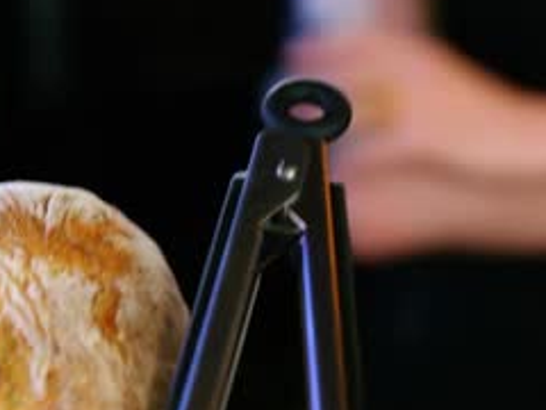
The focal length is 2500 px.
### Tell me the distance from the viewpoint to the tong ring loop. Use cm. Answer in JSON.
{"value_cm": 74.5}

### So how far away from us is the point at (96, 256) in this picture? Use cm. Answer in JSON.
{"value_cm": 76.8}

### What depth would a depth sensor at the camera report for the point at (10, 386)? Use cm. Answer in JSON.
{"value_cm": 75.3}

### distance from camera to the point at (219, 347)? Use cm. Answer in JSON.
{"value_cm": 72.7}

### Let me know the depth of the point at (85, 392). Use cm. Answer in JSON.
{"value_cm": 75.4}

